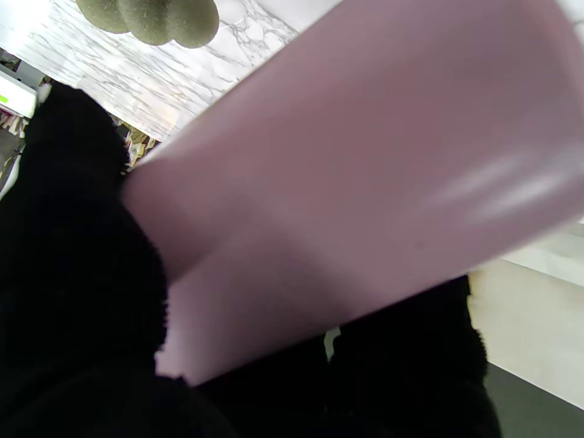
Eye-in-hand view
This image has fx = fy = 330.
Input: Of the two, the spot at pixel x=244, y=348 and the spot at pixel x=22, y=56, which is closest to the camera?
Output: That would be the spot at pixel x=244, y=348.
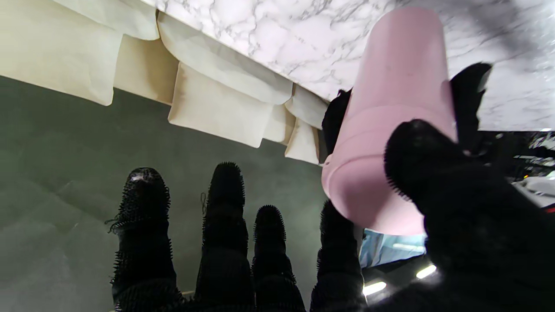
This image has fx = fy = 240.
Input: Of the two, the spot at pixel x=205, y=145 and the spot at pixel x=289, y=147, which is closest to the camera?
Output: That would be the spot at pixel x=205, y=145.
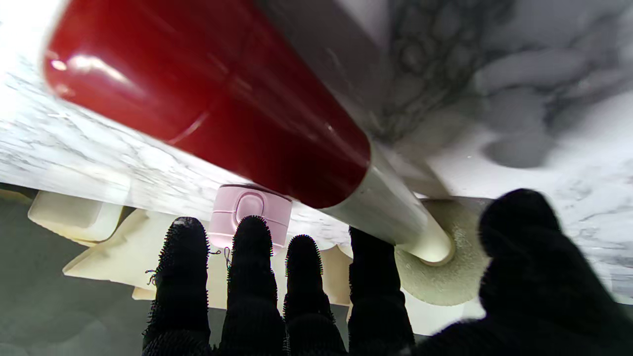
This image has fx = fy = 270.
Input: Of the two, the spot at pixel x=434, y=118 and the spot at pixel x=135, y=166, which is closest to the camera?
Output: That would be the spot at pixel x=434, y=118.
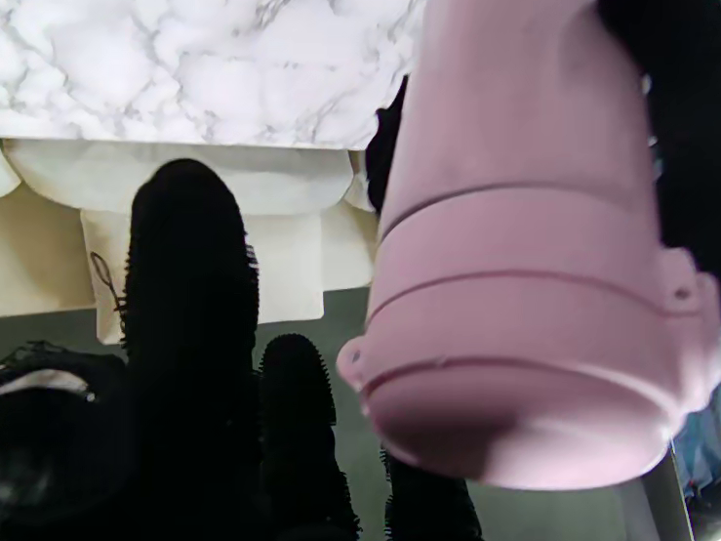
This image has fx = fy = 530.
Input: Of the two, the spot at pixel x=332, y=178 and the spot at pixel x=563, y=519, which is closest to the camera?
Output: That would be the spot at pixel x=332, y=178.
